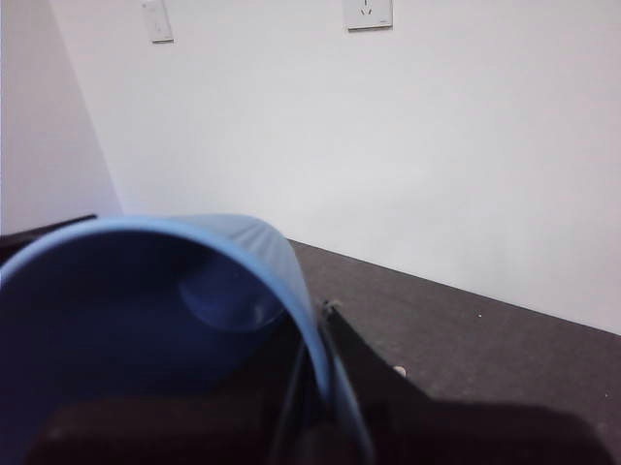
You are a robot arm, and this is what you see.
<question>Which is nearer to us in this shot, the surface at (376, 202) or the surface at (450, 19)?</question>
<answer>The surface at (450, 19).</answer>
<question>Looking at this photo, what's the depth of the surface at (10, 283), in centimetres? No need to be exact.</question>
<answer>~11 centimeters.</answer>
<question>Which would the camera see as farther away: the surface at (84, 257) or the surface at (273, 56)?</question>
<answer>The surface at (273, 56).</answer>
